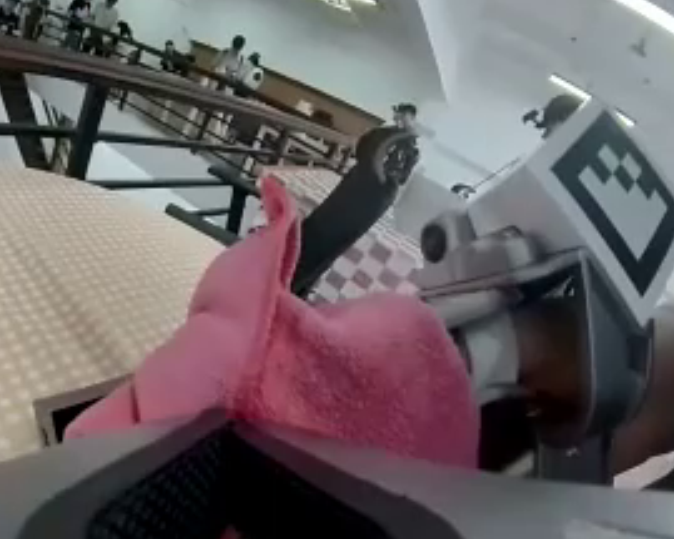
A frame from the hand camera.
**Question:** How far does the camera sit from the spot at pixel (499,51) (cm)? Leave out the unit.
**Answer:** 630.6

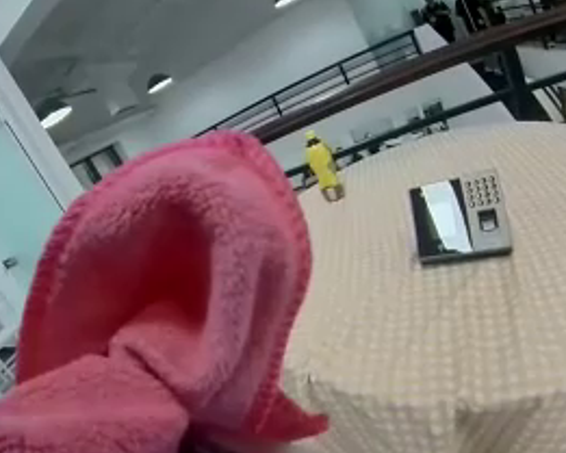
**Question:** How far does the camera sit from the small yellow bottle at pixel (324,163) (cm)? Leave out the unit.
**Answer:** 110.0

